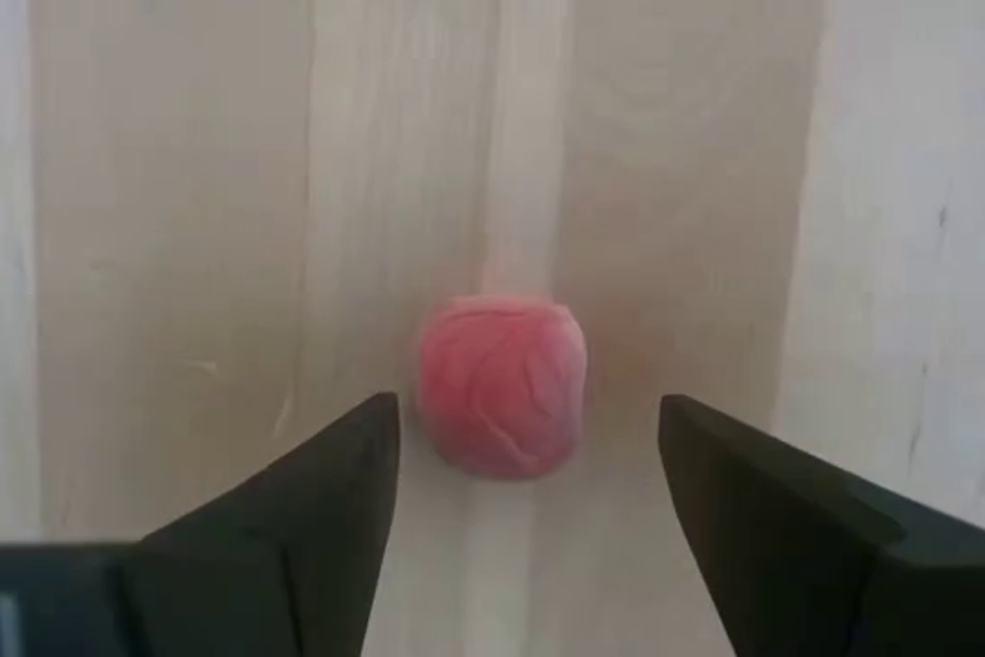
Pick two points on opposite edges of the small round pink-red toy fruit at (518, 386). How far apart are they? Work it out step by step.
True span ≈ 3.0 cm
Edges: (418, 386), (584, 386)
Span in pixels = 584 − 418 = 166 px
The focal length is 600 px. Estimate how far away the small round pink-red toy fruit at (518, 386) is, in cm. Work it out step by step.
Depth = focal length × true span / span in pixels = 600 × 3.0 / 166 = 10.8 cm
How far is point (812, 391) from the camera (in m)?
0.132
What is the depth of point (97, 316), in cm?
11.7
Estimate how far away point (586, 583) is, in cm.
13.1
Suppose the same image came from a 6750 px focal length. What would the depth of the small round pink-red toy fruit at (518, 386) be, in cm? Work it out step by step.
Depth = focal length × true span / span in pixels = 6750 × 3.0 / 166 = 122.0 cm
